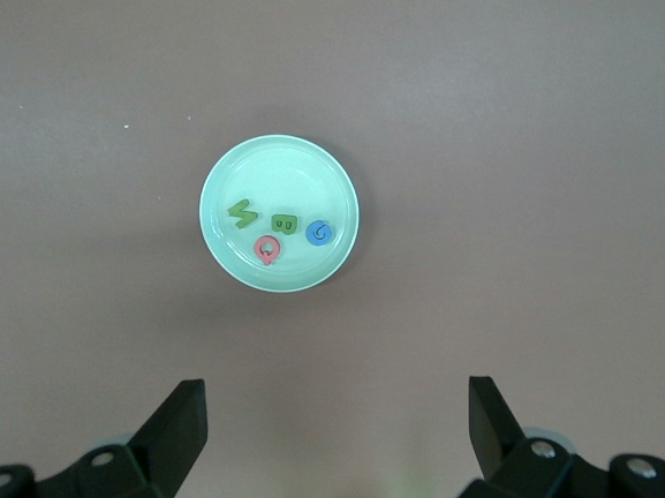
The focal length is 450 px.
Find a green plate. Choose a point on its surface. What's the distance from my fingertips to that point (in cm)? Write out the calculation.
Where the fingertips would meet: pixel (337, 385), depth ≈ 16.4 cm
Green plate: pixel (278, 197), depth ≈ 57.1 cm
Ahead = object depth - fingertip depth = 57.1 - 16.4 = 40.7 cm
Right of the fingertips ≈ -10.2 cm
Down from the fingertips ≈ -9.2 cm
Distance = sqrt(ahead^2 + right^2 + down^2) = sqrt(40.7^2 + (-10.2)^2 + (-9.2)^2) = 43.0 cm
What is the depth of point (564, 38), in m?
0.538
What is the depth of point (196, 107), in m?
0.556
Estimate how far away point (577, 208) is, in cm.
57.4
